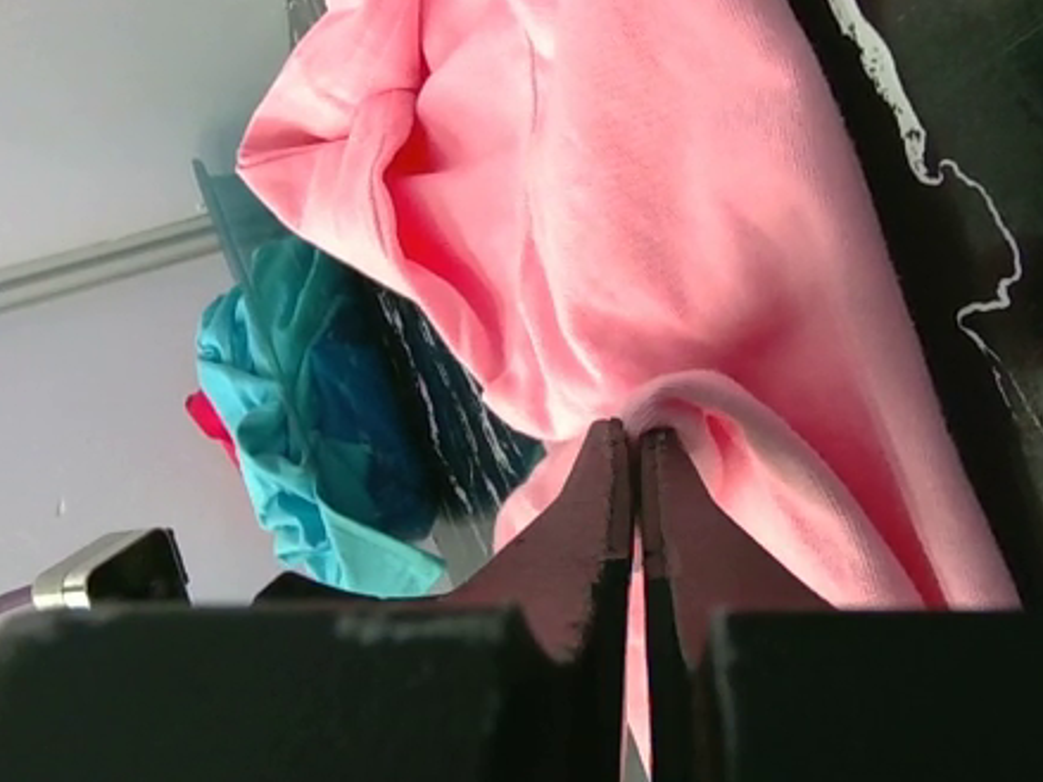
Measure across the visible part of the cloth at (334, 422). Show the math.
True size ≈ 11.1 cm
Edges: (237, 463), (391, 399)
Size in pixels = √((391 - 237)² + (463 - 399)²) = 167 px
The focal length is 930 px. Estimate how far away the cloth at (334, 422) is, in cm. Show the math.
Depth = focal length · true size / size in pixels = 930 · 11.1 / 167 = 61.8 cm
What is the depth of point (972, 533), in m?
0.142
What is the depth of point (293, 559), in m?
0.652
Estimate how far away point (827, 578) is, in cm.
14.7
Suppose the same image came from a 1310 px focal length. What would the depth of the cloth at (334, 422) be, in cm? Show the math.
Depth = focal length · true size / size in pixels = 1310 · 11.1 / 167 = 87.1 cm
